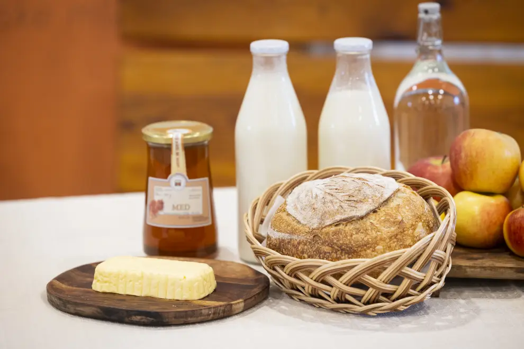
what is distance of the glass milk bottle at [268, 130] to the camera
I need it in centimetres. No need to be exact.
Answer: 119
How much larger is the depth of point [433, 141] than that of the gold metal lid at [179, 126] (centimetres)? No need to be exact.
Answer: 22
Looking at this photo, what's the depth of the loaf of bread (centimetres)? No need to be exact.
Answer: 103
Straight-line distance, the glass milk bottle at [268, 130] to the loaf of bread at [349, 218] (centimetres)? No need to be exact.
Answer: 20
